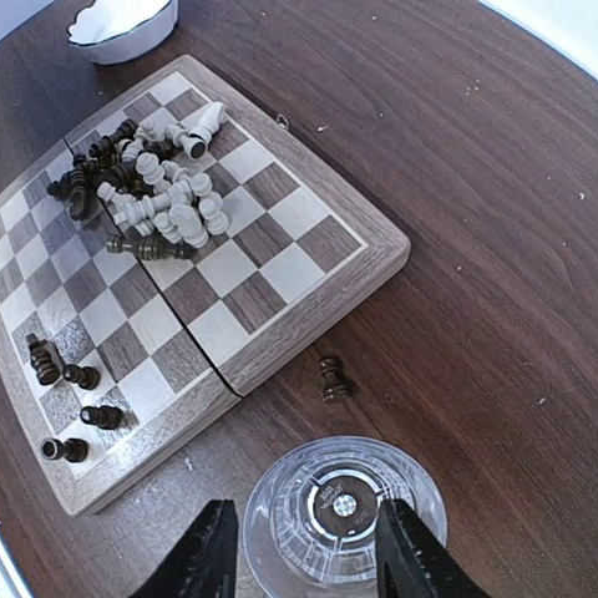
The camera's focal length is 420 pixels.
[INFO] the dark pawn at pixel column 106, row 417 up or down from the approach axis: down
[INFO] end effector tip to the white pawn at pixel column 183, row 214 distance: 196 mm
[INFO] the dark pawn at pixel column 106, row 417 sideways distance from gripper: 118 mm left
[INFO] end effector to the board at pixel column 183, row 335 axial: 161 mm
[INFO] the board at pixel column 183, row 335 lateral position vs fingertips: 74 mm left
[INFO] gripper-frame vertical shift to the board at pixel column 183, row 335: 38 mm down
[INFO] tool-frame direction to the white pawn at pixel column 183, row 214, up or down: up
